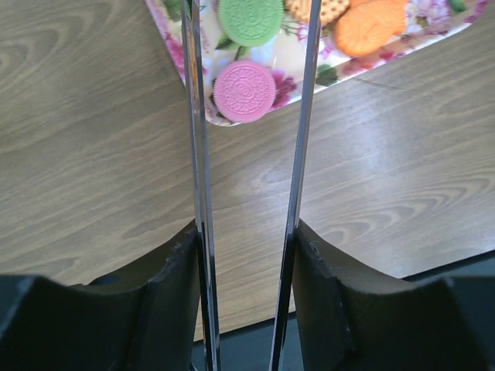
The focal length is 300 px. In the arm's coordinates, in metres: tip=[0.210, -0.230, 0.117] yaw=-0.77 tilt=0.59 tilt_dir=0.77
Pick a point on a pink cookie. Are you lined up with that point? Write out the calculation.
Pink cookie: at (244, 89)
Spot straight below the gripper: (245, 171)
Error right in the picture ≈ 0.000 m
Error up in the picture ≈ 0.065 m
Picture right, in the arm's axes = (cos(yaw), sin(yaw)) = (cos(-0.77), sin(-0.77)) = (0.718, -0.696)
Picture up, in the arm's axes = (-sin(yaw), cos(yaw)) = (0.696, 0.718)
Move = error right * picture right + error up * picture up = 0.000 * (0.718, -0.696) + 0.065 * (0.696, 0.718) = (0.045, 0.047) m
Goal = tip + move = (0.210, -0.230) + (0.045, 0.047) = (0.255, -0.183) m
Distance to move = sqrt(0.045^2 + 0.047^2) = 0.065 m
Lined up (within 0.02 m)? 0.065 >= 0.02, so no
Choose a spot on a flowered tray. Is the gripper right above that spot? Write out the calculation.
Flowered tray: at (434, 19)
Spot straight below the gripper: (245, 171)
Error right in the picture ≈ 0.137 m
Error up in the picture ≈ 0.112 m
Picture right, in the arm's axes = (cos(yaw), sin(yaw)) = (cos(-0.77), sin(-0.77)) = (0.718, -0.696)
Picture up, in the arm's axes = (-sin(yaw), cos(yaw)) = (0.696, 0.718)
Move = error right * picture right + error up * picture up = 0.137 * (0.718, -0.696) + 0.112 * (0.696, 0.718) = (0.176, -0.015) m
Goal = tip + move = (0.210, -0.230) + (0.176, -0.015) = (0.386, -0.245) m
Distance to move = sqrt(0.176^2 + (-0.015)^2) = 0.177 m
Lined up (within 0.02 m)? 0.177 >= 0.02, so no
